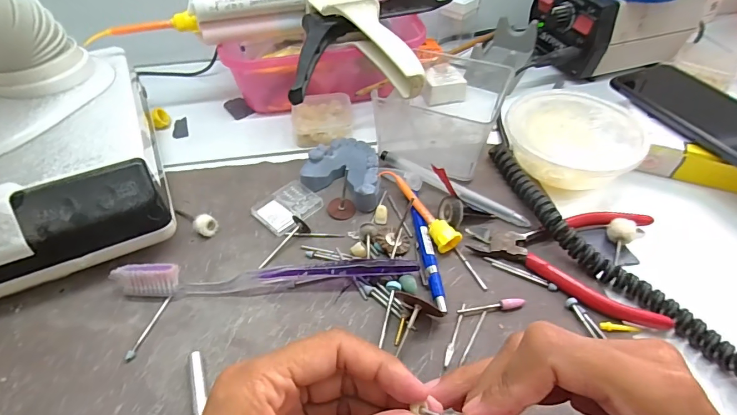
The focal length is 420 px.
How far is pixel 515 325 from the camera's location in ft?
0.84

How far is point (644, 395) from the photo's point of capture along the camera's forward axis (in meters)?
0.14

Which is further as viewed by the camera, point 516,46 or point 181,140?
point 516,46

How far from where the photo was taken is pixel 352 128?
1.252 ft

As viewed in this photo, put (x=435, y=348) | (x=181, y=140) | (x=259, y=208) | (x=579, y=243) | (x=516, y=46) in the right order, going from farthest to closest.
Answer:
(x=516, y=46), (x=181, y=140), (x=259, y=208), (x=579, y=243), (x=435, y=348)

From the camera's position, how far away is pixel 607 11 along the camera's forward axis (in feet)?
1.28

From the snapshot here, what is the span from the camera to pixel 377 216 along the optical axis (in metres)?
0.31

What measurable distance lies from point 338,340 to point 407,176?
0.17 metres

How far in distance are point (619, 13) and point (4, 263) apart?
0.52 m

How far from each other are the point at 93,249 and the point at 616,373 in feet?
0.93

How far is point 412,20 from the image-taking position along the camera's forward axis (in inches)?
16.82

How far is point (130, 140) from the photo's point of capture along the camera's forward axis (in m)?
0.28

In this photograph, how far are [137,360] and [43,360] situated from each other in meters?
0.06

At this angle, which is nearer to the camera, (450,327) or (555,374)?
(555,374)

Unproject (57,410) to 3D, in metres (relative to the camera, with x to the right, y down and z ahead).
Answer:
(-0.166, 0.109, 0.223)

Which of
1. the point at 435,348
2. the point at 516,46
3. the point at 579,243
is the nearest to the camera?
the point at 435,348

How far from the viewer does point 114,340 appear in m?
0.25

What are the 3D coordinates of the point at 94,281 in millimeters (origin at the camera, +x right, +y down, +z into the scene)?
(-185, 50, 282)

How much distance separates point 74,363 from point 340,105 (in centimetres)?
28.3

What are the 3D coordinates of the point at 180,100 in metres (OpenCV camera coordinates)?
(-0.195, -0.110, 0.432)

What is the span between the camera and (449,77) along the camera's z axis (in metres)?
0.41

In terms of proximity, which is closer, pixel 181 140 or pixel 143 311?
pixel 143 311

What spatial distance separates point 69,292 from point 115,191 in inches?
3.23
